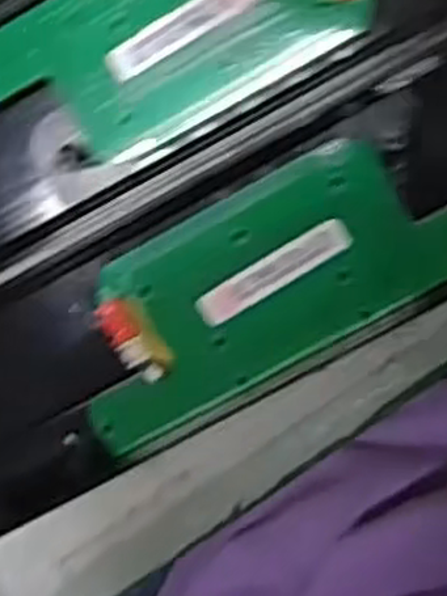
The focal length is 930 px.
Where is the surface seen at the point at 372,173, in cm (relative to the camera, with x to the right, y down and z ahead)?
(4.5, -3.7, 27.7)

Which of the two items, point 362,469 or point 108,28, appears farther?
point 362,469

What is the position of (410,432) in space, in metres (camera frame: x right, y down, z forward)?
(0.083, 0.059, 0.413)

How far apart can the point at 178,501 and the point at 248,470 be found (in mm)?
26

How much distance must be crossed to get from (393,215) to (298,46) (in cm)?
5.9

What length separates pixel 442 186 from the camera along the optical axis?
0.928 ft

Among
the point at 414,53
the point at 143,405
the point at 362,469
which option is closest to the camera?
the point at 414,53

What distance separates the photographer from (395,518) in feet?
1.16

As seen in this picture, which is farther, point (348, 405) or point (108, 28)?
point (348, 405)

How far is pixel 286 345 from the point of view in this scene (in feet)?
0.96

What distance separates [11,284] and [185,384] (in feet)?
0.22

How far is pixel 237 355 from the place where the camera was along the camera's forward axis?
0.29 metres

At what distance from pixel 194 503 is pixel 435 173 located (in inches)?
5.35

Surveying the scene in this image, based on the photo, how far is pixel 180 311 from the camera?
291 millimetres

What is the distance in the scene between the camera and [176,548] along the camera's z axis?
0.33 metres

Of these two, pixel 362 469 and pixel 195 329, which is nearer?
pixel 195 329

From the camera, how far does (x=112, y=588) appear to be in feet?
1.08

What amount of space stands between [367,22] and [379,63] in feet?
0.04

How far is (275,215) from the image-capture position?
28.3cm

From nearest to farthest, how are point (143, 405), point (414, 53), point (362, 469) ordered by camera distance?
point (414, 53), point (143, 405), point (362, 469)

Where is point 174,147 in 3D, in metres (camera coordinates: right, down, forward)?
(-0.015, -0.047, 0.288)

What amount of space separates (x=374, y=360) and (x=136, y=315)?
0.252 ft

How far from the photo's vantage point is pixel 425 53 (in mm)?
270
